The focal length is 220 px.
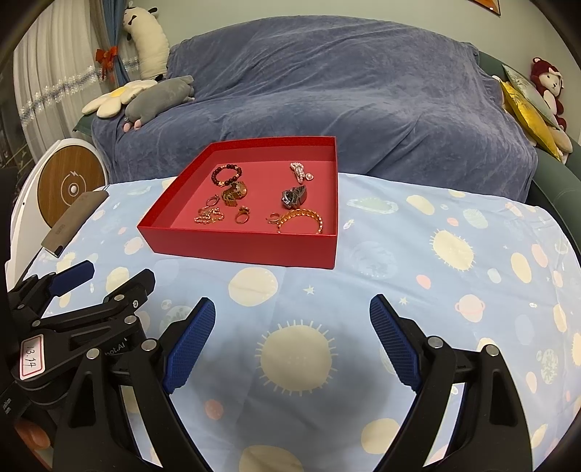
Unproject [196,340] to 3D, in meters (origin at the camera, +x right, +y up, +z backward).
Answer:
(-0.041, -0.046, -0.085)

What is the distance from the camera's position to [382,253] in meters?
0.234

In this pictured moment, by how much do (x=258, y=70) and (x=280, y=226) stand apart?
1.054 m

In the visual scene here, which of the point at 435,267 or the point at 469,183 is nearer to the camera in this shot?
the point at 435,267

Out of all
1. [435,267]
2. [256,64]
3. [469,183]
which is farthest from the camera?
[256,64]

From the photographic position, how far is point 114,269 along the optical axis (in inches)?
9.69

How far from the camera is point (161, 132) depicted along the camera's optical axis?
2.553ft

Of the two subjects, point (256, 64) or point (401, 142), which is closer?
point (401, 142)

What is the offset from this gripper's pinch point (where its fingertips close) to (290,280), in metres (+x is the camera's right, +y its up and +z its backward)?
(-0.002, -0.009, -0.094)

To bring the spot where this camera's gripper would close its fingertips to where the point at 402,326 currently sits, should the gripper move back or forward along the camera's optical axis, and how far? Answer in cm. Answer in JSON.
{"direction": "back", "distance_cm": 5.3}

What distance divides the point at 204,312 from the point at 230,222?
0.694 feet

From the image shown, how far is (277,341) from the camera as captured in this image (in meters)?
0.180

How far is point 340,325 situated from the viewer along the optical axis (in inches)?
7.26

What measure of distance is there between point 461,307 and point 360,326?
0.116 meters

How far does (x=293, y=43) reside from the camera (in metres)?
0.821

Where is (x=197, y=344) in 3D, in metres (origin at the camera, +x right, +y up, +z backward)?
(-0.041, -0.048, -0.084)

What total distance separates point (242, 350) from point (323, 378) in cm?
7.4

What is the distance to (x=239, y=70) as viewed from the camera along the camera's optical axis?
3.091 ft

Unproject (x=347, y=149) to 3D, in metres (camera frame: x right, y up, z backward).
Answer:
(0.188, 0.287, -0.691)

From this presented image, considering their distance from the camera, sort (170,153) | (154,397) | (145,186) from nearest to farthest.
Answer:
(154,397) → (145,186) → (170,153)

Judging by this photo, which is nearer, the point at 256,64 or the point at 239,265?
the point at 239,265

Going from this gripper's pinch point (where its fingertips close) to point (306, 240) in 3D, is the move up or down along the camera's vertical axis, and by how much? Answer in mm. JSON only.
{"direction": "up", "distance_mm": 32}

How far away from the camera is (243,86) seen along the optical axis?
955 millimetres

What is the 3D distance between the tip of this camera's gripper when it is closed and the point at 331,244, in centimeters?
8.3

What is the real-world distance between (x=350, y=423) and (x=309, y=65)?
3.979 feet

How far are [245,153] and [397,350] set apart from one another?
0.403 metres

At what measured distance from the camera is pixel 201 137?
76.1 centimetres
